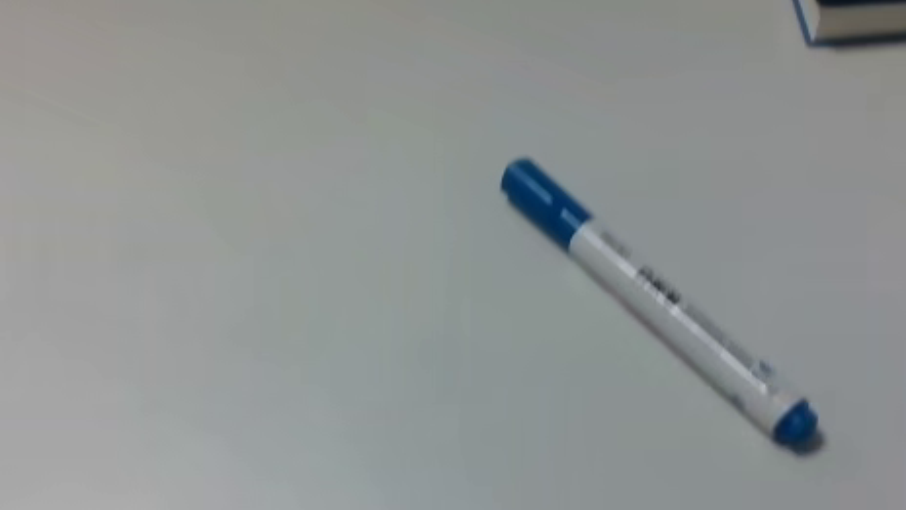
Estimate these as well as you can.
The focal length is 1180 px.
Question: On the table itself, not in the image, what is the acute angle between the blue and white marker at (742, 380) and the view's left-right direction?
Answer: 50°

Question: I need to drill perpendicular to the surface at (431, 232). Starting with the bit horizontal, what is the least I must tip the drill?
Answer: 90°

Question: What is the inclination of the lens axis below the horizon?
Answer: 54°

